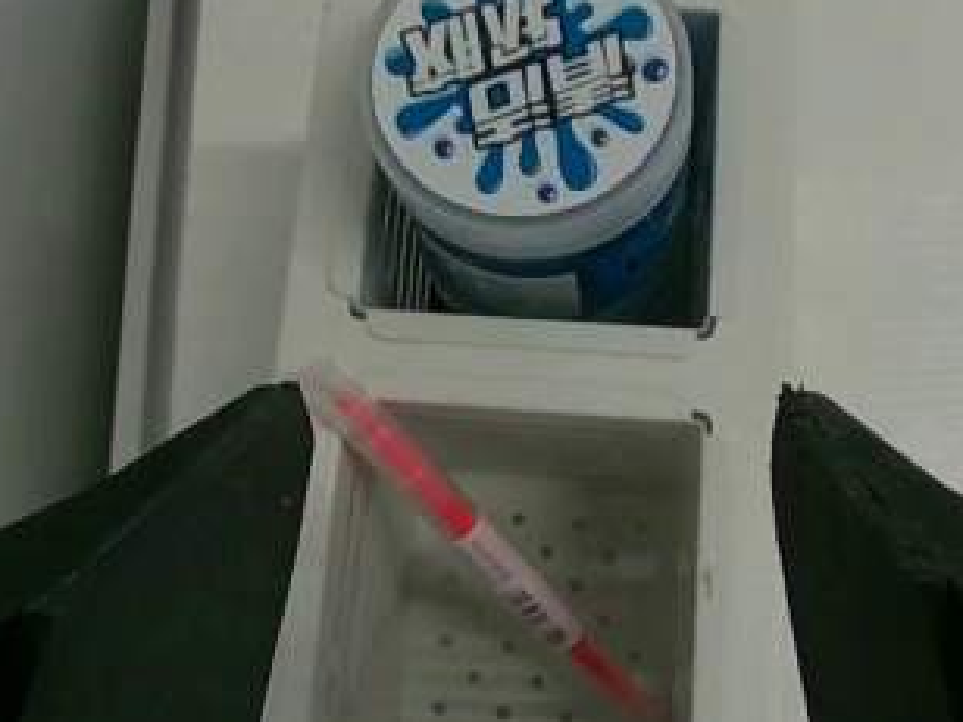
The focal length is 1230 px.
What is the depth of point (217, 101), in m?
0.416
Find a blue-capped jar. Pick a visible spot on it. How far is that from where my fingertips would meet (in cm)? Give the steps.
Where the fingertips would meet: pixel (528, 419), depth: about 14.9 cm
Blue-capped jar: pixel (526, 117), depth: about 22.9 cm
Forward = object depth - fingertip depth = 22.9 - 14.9 = 8.0 cm
Right of the fingertips: about -0.4 cm
Down from the fingertips: about -4.6 cm
Straight-line distance = sqrt(forward^2 + right^2 + down^2) = sqrt(8.0^2 + (-0.4)^2 + (-4.6)^2) = 9.2 cm
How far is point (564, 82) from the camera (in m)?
0.231
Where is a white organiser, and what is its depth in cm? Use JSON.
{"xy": [611, 439], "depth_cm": 27.4}
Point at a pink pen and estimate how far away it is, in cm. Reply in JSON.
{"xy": [339, 404], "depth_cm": 24.7}
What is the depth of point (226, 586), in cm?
11.9
